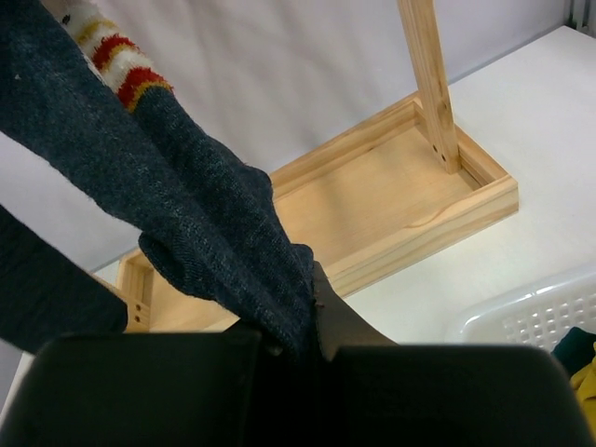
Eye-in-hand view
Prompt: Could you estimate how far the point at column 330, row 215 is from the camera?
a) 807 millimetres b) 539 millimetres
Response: b

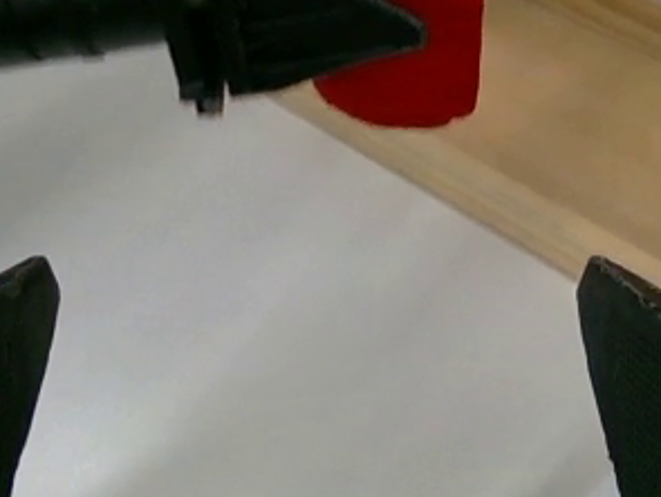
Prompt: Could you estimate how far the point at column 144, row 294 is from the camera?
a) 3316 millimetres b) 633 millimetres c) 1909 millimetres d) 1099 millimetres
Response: b

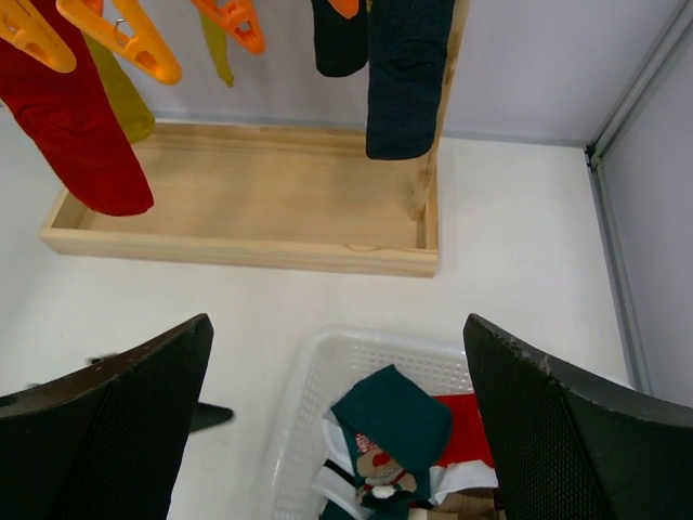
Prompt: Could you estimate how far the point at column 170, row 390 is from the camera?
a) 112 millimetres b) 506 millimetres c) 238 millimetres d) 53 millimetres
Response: a

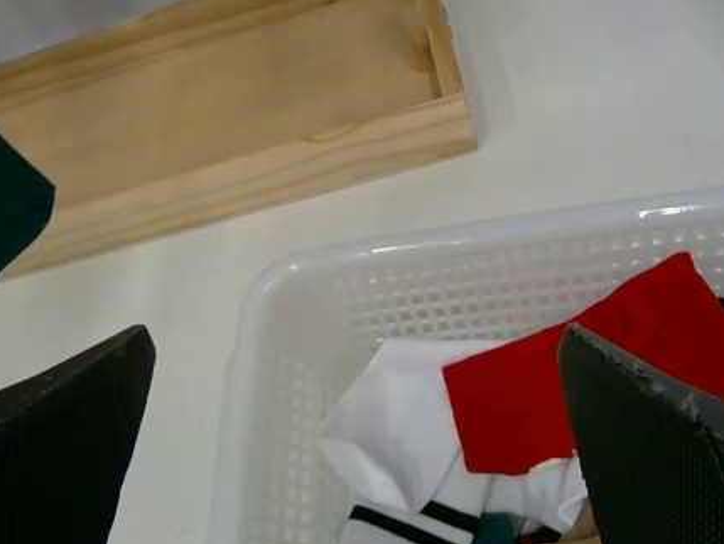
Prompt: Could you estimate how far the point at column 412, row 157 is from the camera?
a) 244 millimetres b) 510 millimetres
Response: b

